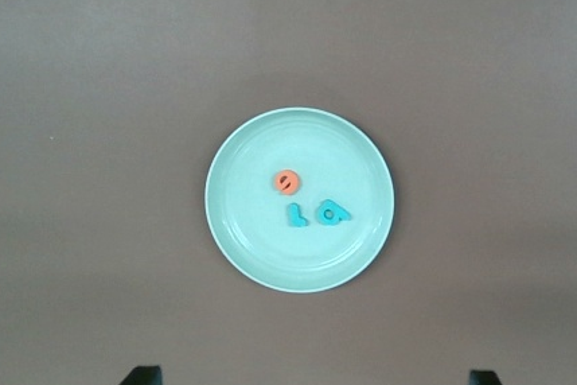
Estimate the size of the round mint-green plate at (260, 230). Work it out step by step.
True span ≈ 19.8 cm
Edges: (205, 199), (393, 199)
Span in the image = 393 - 205 = 188 px
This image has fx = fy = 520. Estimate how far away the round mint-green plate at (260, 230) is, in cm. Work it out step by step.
Distance from the camera = focal length * true span / span in the image = 520 * 19.8 / 188 = 54.8 cm
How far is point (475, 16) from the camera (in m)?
0.534
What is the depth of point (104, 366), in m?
0.610
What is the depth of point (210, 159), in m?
0.565
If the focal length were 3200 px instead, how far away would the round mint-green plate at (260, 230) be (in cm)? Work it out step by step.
Distance from the camera = focal length * true span / span in the image = 3200 * 19.8 / 188 = 337.0 cm
